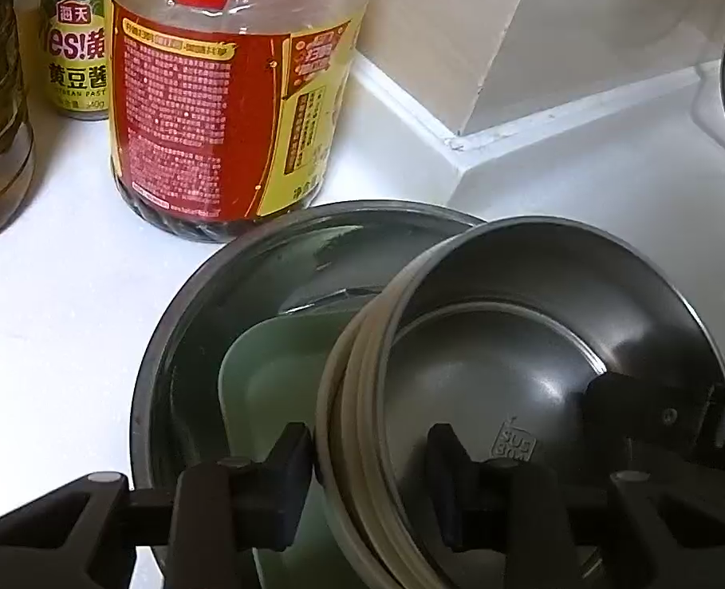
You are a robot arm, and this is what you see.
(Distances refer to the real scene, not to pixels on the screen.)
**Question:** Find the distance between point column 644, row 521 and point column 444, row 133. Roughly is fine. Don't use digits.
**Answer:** Twenty-four centimetres.

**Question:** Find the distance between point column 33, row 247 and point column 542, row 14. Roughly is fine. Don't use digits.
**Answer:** Twenty-seven centimetres.

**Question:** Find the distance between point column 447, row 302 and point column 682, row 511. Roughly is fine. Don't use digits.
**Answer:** Eleven centimetres.

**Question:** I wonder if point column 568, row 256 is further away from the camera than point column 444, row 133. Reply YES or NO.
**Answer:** NO.

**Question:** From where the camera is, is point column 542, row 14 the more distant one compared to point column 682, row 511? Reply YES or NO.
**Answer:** YES.

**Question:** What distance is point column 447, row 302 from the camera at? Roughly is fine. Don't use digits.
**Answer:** Eighteen centimetres.

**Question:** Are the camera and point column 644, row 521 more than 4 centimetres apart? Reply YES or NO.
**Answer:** YES.

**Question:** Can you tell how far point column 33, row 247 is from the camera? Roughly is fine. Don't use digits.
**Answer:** Twenty-six centimetres.

